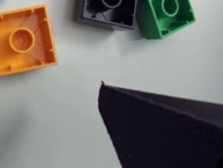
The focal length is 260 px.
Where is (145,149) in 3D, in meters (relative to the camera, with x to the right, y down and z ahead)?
(0.012, 0.021, 0.086)

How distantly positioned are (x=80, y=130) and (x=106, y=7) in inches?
3.06

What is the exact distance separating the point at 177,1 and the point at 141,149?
0.111 metres

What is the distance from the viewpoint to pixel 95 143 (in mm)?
173

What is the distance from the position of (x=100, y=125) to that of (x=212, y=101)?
99 millimetres

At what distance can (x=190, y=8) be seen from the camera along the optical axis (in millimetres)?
161

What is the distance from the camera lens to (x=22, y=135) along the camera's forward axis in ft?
0.503

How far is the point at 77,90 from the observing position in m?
0.162

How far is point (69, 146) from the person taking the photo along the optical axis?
0.546ft

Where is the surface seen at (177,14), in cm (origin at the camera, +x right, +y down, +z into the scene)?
(4.6, -4.3, 16.8)

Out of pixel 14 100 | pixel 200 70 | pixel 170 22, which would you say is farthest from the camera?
pixel 200 70

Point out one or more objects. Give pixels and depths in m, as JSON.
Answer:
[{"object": "orange brick", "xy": [21, 40], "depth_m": 0.128}, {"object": "green brick", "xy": [167, 8], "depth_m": 0.164}]

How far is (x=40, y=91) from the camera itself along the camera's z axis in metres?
0.153

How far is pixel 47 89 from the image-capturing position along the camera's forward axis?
0.155 m

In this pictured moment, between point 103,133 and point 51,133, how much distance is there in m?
0.035

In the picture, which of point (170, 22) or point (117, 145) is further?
point (170, 22)

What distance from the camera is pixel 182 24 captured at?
16.2 centimetres

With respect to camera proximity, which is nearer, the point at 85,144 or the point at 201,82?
the point at 85,144
